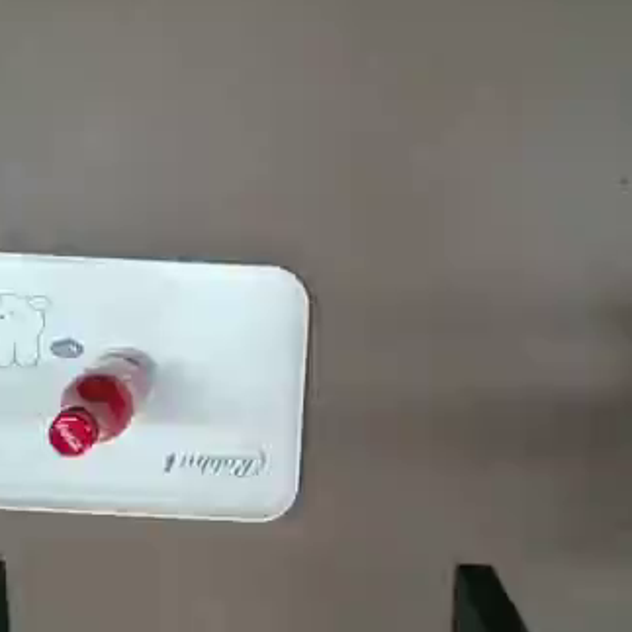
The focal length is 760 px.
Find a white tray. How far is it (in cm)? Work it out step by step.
Position in the image: (214, 445)
Edge pixels: (114, 514), (126, 262)
Size in the image = √((126 − 114)² + (514 − 262)²) = 252 px
Actual size ≈ 22.1 cm
Distance = focal length × actual size ÷ size in the image = 760 × 22.1 ÷ 252 = 66.7 cm
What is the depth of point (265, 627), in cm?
68.3
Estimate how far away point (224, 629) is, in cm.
68.3
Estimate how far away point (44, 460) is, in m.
0.660
